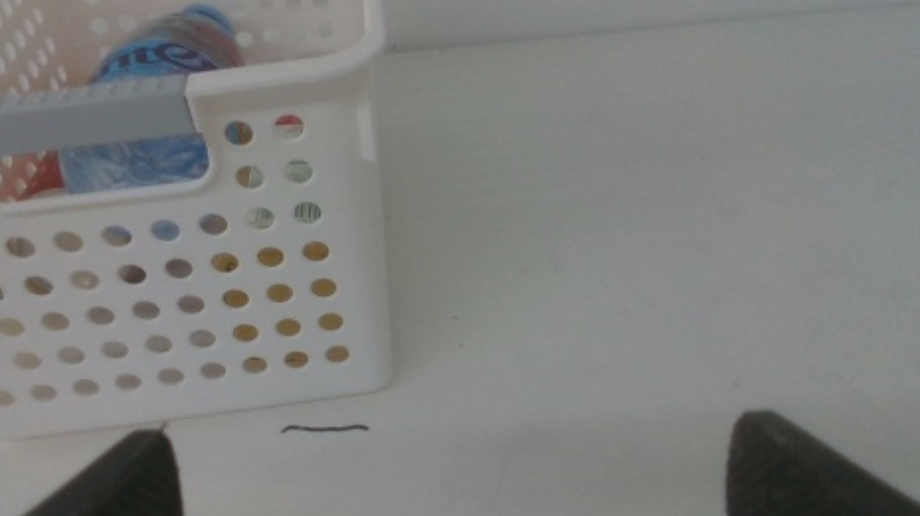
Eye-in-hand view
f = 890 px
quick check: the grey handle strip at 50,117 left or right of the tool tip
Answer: Left
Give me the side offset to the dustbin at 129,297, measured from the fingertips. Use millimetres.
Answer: Left: 103mm
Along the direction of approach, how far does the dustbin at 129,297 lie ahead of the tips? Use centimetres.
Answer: 17.6cm
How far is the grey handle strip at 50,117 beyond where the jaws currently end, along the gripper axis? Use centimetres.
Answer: 14.1cm
